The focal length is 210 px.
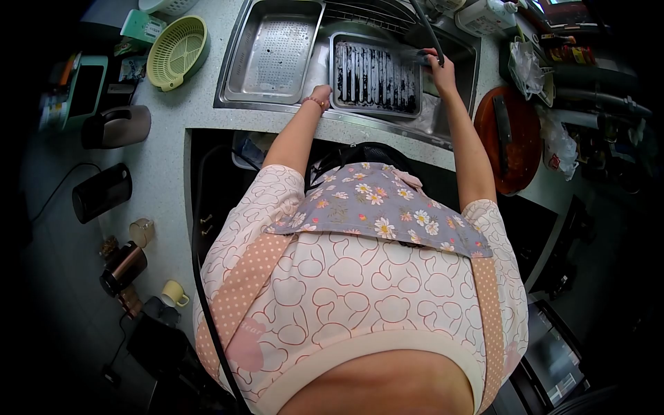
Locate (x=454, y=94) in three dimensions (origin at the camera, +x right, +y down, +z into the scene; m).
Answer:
(0.244, -0.260, 0.363)

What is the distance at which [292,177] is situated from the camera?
32.3 centimetres

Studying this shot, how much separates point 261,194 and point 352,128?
14.38 inches

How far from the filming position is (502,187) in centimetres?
60.8

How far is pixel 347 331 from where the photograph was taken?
0.489ft

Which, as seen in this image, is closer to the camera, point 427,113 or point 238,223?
point 238,223

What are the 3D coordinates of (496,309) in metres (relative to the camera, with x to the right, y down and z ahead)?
(0.164, 0.103, 0.165)

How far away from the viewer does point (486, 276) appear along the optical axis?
182 millimetres

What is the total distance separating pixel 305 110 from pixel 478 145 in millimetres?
369

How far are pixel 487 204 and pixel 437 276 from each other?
212 mm

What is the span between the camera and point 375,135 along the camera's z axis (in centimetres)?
55.3

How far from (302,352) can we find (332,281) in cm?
6.5

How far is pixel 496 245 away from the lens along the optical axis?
0.831 ft

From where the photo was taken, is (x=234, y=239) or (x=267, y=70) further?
(x=267, y=70)

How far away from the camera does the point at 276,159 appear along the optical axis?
0.339 m

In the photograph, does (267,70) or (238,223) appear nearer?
(238,223)

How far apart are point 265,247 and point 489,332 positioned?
23.5 centimetres

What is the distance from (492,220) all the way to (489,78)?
573 millimetres

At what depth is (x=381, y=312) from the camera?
0.532 ft

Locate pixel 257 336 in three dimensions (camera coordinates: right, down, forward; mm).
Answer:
(-65, 94, 134)

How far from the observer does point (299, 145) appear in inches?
14.65

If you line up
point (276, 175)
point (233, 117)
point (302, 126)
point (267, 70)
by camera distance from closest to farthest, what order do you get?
point (276, 175), point (302, 126), point (233, 117), point (267, 70)

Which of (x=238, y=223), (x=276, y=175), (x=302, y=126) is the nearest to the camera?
(x=238, y=223)
